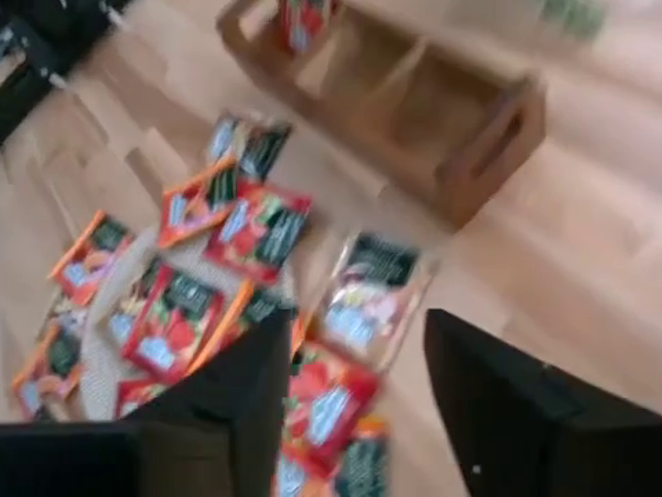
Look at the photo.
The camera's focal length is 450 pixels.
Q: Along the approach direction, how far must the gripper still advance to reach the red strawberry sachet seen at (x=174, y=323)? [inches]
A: 7.2 inches.
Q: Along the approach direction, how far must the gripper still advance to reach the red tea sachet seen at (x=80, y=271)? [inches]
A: 10.6 inches.
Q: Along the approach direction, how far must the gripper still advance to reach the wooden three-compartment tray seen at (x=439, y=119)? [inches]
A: 8.1 inches.
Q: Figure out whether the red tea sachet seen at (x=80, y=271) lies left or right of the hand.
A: Left.
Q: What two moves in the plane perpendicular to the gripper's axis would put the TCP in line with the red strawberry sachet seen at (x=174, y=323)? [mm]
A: Left 116 millimetres, down 105 millimetres.
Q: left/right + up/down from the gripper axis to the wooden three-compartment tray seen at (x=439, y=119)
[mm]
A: Right 65 millimetres, up 33 millimetres.
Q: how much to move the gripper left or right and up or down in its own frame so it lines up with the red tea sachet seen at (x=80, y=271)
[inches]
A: Left 9.0 inches, down 4.0 inches.
